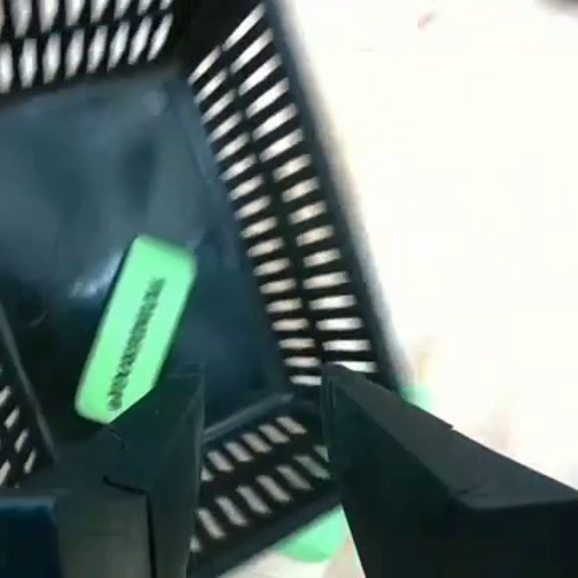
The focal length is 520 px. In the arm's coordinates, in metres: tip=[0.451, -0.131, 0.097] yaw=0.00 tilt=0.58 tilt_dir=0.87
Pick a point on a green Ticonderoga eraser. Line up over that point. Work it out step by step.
Green Ticonderoga eraser: pixel (132, 345)
Where the gripper would land: (162, 367)
Offset right in the picture: about -0.014 m
Offset up in the picture: about 0.008 m
Picture right, in the arm's axes = (cos(yaw), sin(yaw)) = (cos(0.00), sin(0.00)) = (1.000, 0.000)
Picture up, in the arm's axes = (-sin(yaw), cos(yaw)) = (0.000, 1.000)
Move = offset right * picture right + offset up * picture up = -0.014 * (1.000, 0.000) + 0.008 * (0.000, 1.000) = (-0.014, 0.008) m
New position = tip + move = (0.451, -0.131) + (-0.014, 0.008) = (0.437, -0.123) m
Distance to move = sqrt((-0.014)^2 + 0.008^2) = 0.016 m
Lined up before the move (within 0.02 m)? 0.016 < 0.02, so yes
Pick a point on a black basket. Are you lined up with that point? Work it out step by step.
Black basket: pixel (42, 129)
Where the gripper would land: (162, 367)
Offset right in the picture: about -0.041 m
Offset up in the picture: about 0.076 m
Picture right, in the arm's axes = (cos(yaw), sin(yaw)) = (cos(0.00), sin(0.00)) = (1.000, 0.000)
Picture up, in the arm's axes = (-sin(yaw), cos(yaw)) = (0.000, 1.000)
Move = offset right * picture right + offset up * picture up = -0.041 * (1.000, 0.000) + 0.076 * (0.000, 1.000) = (-0.041, 0.076) m
New position = tip + move = (0.451, -0.131) + (-0.041, 0.076) = (0.410, -0.055) m
Distance to move = sqrt((-0.041)^2 + 0.076^2) = 0.086 m
Lined up (within 0.02 m)? 0.086 >= 0.02, so no
